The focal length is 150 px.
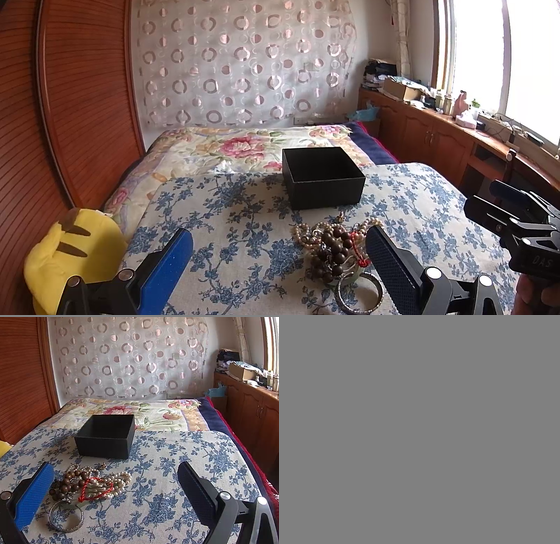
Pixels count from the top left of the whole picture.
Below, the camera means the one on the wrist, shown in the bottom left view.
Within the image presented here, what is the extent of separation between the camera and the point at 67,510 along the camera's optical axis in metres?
0.220

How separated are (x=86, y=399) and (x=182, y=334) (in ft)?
5.061

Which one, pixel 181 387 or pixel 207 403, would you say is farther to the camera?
pixel 181 387

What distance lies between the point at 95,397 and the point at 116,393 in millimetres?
340

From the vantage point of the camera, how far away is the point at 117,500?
24.8 centimetres

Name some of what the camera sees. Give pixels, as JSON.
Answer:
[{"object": "black box", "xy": [106, 437]}, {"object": "silver bangle", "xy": [67, 517]}]

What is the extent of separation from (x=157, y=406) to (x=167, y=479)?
3.734ft

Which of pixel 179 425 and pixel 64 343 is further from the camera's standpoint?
pixel 64 343

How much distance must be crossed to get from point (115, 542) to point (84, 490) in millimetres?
109

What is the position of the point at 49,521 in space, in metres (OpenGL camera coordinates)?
(-0.144, -0.161, -0.191)

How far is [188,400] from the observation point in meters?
1.478

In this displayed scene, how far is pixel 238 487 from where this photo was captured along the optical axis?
246 millimetres

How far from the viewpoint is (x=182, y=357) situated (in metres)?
1.903

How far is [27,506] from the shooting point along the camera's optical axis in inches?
2.33

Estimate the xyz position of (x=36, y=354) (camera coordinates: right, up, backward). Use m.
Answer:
(-0.890, 0.672, -0.997)

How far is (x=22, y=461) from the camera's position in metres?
0.322

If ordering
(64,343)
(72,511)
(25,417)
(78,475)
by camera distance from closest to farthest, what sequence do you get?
(72,511) → (78,475) → (25,417) → (64,343)

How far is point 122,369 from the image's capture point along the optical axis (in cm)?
203.4
